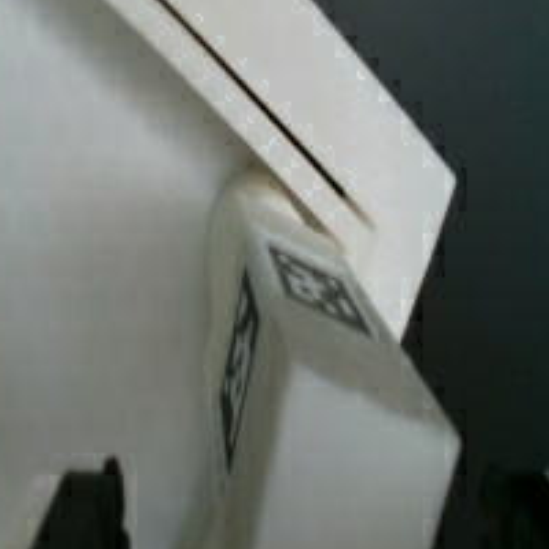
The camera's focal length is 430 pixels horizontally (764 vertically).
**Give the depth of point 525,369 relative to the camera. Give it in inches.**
7.8 inches

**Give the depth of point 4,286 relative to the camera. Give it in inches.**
5.7 inches

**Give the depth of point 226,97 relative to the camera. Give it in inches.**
4.8 inches

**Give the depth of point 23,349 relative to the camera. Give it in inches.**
5.9 inches

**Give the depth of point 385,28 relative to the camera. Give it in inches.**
6.2 inches

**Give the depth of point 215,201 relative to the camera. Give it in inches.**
6.1 inches

